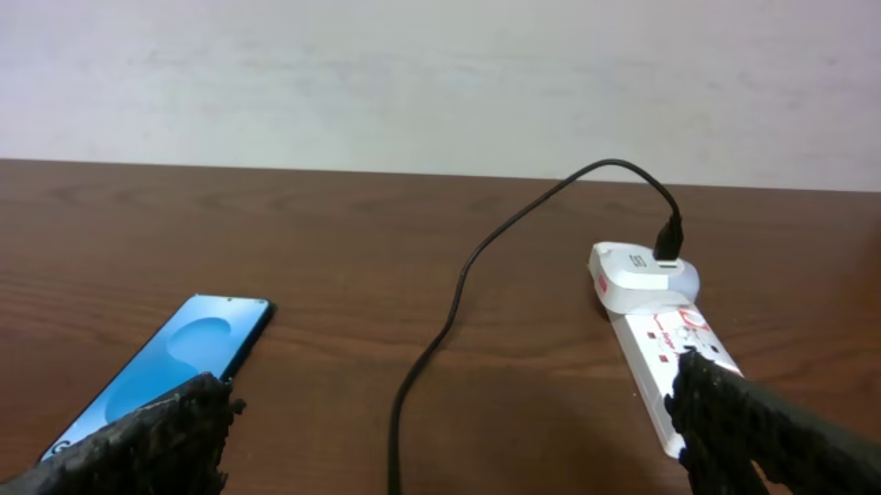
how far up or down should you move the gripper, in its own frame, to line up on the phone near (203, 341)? 13.1 cm down
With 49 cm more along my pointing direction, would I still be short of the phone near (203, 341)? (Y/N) N
